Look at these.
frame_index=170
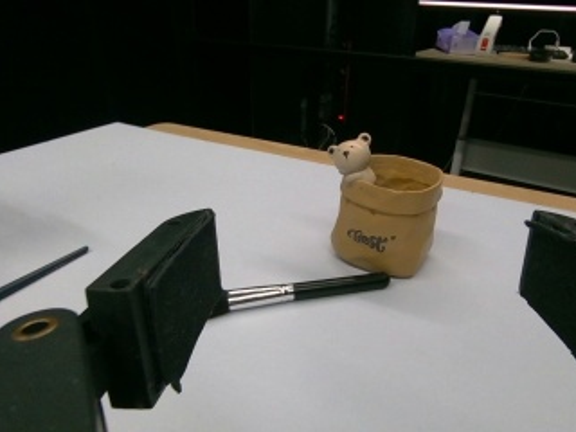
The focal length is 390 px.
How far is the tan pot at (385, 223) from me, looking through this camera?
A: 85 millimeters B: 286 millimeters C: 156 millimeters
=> B
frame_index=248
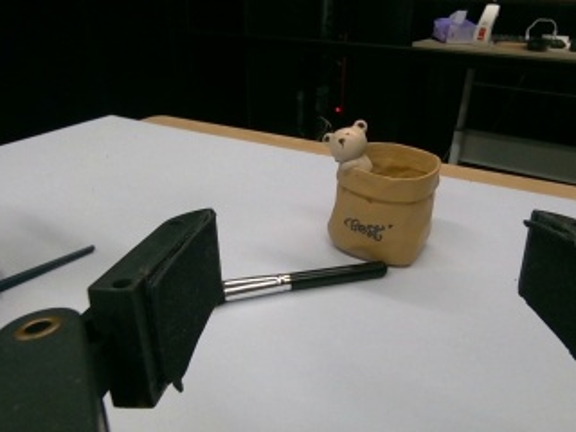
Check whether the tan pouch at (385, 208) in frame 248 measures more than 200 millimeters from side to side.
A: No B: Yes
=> A
